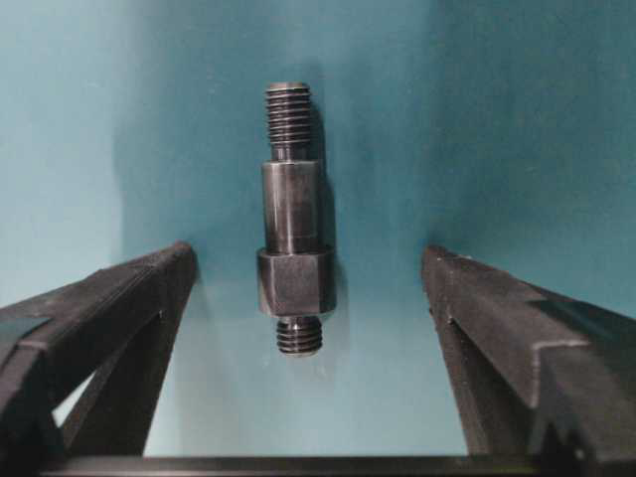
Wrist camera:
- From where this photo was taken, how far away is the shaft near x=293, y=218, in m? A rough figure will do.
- ~0.14 m.
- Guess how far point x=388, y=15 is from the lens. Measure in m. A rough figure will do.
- ~0.14 m.
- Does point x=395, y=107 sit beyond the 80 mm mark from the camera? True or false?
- True.
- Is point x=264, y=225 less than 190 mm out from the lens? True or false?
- True.
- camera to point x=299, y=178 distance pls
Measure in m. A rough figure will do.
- ~0.14 m.
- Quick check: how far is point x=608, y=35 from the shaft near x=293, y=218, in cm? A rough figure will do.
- ~8 cm.
